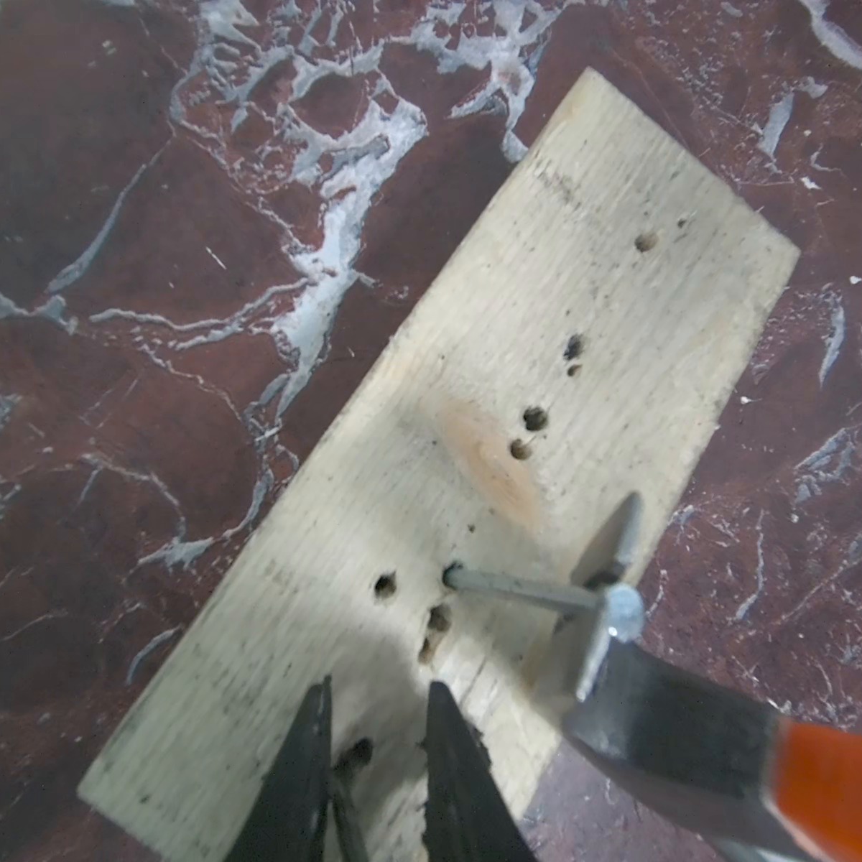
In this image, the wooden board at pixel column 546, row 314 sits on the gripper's right.
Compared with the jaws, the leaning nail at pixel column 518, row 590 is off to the right.
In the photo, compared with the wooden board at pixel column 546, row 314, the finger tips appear lower.
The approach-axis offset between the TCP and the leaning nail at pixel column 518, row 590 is 1.0cm.
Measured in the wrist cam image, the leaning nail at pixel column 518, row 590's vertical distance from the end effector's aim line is 1.8cm up.
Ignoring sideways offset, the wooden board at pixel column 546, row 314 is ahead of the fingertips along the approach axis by 5.8cm.
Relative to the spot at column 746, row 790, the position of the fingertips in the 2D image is higher.
